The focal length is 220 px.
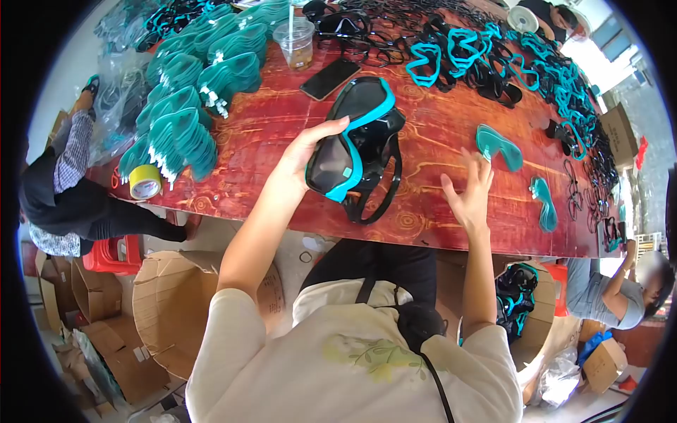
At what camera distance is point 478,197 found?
13.13 inches

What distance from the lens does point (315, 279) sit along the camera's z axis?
55.4 cm

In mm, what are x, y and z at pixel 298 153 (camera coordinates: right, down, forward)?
(-65, -78, 254)

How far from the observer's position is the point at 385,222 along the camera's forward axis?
0.416m

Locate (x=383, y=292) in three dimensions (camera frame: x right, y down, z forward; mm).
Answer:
(70, 164, 448)

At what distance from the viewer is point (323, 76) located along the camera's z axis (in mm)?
538

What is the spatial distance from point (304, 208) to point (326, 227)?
54 millimetres

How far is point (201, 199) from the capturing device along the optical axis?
1.326 feet

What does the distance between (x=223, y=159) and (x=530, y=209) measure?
77.9cm

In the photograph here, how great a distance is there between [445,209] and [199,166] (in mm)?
545

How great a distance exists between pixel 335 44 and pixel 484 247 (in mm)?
615

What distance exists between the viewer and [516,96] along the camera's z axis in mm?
438

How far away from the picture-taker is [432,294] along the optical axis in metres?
0.521

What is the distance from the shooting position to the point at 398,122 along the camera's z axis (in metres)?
0.243

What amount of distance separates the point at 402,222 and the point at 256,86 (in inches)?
18.24

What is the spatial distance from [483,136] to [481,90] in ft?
0.599

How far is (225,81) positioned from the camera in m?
0.379

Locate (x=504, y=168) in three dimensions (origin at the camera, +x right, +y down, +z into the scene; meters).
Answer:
(0.391, -0.123, 0.442)
